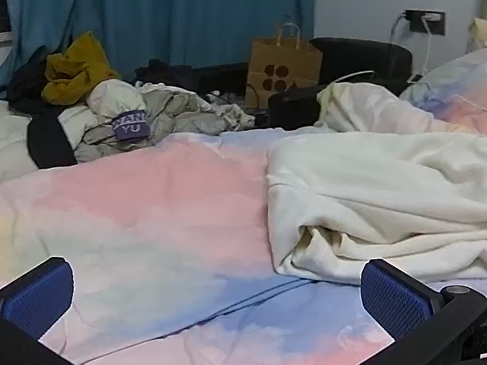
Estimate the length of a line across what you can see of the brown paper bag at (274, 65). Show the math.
Real span ~ 33.9 cm
Endpoints: (247, 79), (314, 47)
Span in the image = sqrt((314 - 247)**2 + (79 - 47)**2) = 74 px
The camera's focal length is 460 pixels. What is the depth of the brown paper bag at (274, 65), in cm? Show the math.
Depth = focal length * real span / span in the image = 460 * 33.9 / 74 = 210.7 cm
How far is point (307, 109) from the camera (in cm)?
139.3
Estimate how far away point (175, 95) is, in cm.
150.7
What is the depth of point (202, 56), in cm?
211.2
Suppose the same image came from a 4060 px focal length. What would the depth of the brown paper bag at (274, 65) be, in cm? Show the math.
Depth = focal length * real span / span in the image = 4060 * 33.9 / 74 = 1859.9 cm
